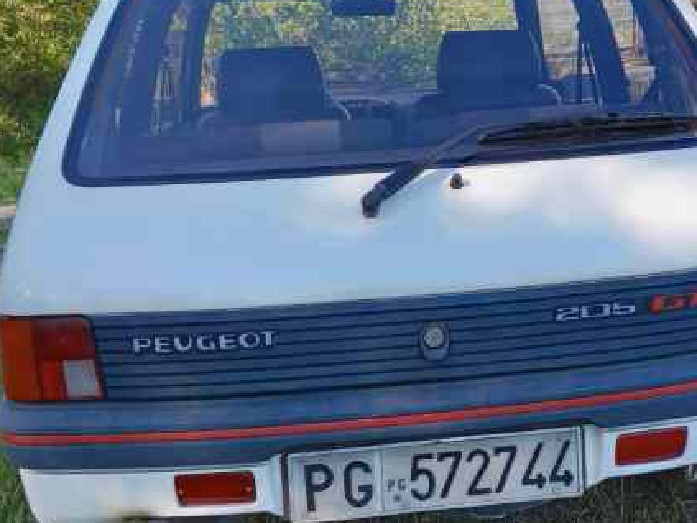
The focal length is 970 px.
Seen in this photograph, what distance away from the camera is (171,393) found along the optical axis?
6.71 feet

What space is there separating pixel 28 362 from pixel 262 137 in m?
0.71

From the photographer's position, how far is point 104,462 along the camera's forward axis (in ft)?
6.80

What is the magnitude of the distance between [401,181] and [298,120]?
374mm

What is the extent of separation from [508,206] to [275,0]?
3.41 ft

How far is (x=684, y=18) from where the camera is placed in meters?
2.45

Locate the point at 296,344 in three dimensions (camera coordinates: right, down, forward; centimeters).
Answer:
(-11, 17, 201)

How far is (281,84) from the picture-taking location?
246cm

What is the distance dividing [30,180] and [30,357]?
439 millimetres

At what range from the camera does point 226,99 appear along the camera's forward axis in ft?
8.17

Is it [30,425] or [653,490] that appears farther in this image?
[653,490]

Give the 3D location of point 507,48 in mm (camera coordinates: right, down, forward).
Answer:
(423, -566, 2585)

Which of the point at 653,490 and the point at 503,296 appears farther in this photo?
the point at 653,490

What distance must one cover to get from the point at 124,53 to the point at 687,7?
56.7 inches

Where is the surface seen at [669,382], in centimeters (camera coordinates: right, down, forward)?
(69, 26, 204)

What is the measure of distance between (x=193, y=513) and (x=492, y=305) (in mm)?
789

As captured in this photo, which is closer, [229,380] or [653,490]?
[229,380]

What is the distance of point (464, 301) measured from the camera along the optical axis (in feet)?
6.56

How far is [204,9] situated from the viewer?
2.84m

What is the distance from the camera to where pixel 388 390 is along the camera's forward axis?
2.02 meters

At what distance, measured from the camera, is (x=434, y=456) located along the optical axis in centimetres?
208
